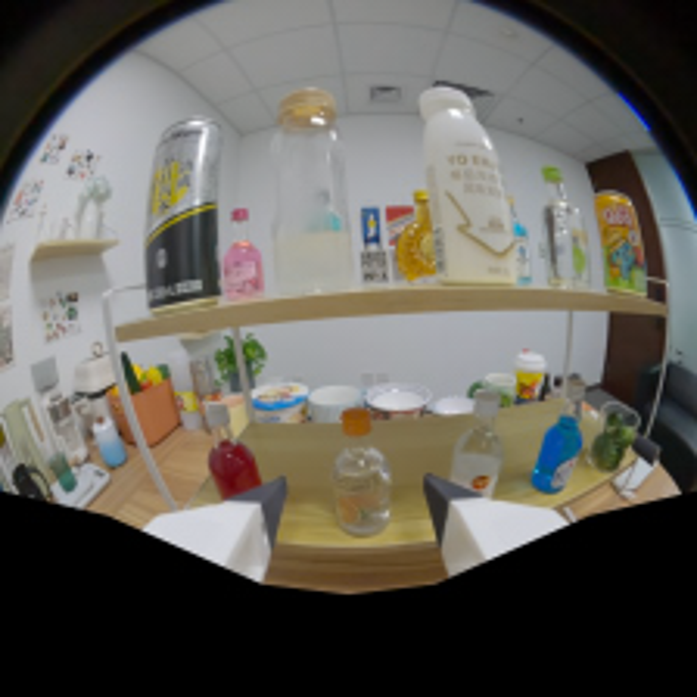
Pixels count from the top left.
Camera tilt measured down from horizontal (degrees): 13°
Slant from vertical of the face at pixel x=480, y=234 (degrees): 1°
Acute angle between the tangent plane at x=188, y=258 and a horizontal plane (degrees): 90°
